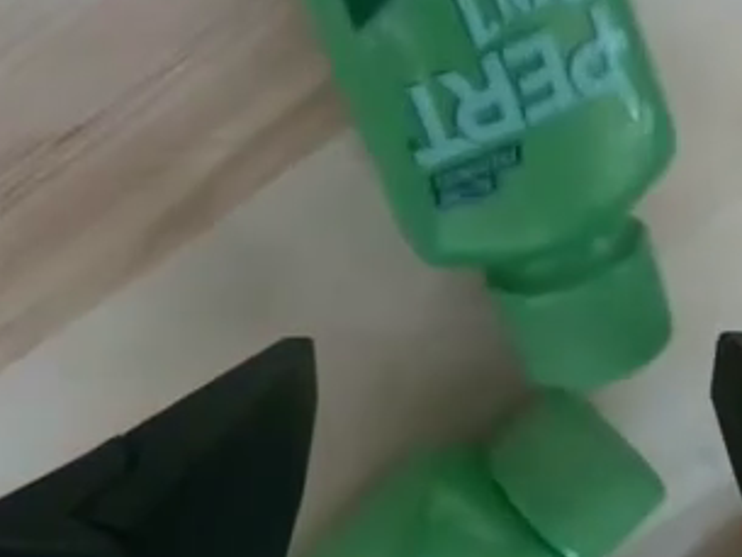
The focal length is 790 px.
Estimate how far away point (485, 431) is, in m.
0.128
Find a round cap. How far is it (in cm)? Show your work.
Pixel: (580, 482)
Edges: (515, 420), (629, 534)
Size in the image = sqrt((629 - 515)^2 + (534 - 420)^2) = 161 px
True size ≈ 2.2 cm
Distance from the camera = focal length * true size / size in the image = 790 * 2.2 / 161 = 10.8 cm
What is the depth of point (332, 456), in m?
0.125
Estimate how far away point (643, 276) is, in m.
0.101
